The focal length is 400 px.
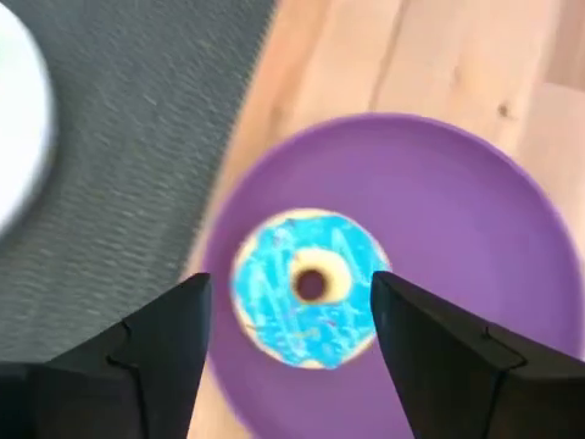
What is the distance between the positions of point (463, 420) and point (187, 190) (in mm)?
200

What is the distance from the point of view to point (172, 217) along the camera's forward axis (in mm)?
235

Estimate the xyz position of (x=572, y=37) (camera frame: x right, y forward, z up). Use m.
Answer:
(0.168, 0.253, 0.110)

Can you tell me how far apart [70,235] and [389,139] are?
0.650 ft

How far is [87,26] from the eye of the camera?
250mm

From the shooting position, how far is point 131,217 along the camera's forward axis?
0.768 ft

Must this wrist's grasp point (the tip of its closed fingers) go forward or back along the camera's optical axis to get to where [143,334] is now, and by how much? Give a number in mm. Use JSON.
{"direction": "back", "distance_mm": 43}

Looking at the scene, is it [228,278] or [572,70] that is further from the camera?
[572,70]

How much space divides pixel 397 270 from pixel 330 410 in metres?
0.085

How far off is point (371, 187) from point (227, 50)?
12.5cm

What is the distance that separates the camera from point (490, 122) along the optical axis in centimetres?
24.6

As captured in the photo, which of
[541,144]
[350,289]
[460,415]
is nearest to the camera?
[460,415]

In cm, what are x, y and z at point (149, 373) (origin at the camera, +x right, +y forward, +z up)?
(-2.3, 6.2, -2.5)

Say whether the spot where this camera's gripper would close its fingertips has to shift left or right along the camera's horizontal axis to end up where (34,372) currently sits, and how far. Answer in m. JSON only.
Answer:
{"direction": "left", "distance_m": 0.025}

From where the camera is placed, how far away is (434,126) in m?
0.218

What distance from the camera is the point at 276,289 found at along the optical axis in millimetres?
198

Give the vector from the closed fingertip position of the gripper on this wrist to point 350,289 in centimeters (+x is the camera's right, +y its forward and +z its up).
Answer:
(2.8, 8.8, -1.4)

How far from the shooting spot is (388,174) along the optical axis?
231 millimetres

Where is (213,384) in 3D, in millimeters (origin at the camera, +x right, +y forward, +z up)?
(-45, 223, -95)

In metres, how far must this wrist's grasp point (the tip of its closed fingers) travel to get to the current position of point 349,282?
0.093

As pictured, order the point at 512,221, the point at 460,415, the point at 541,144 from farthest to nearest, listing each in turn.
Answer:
the point at 541,144, the point at 512,221, the point at 460,415

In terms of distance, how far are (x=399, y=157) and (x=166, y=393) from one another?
191 mm

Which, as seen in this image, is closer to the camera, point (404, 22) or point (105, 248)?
point (105, 248)

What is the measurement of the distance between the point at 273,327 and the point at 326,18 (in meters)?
0.192

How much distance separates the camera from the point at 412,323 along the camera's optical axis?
0.084 meters

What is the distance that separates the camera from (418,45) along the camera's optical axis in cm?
25.1
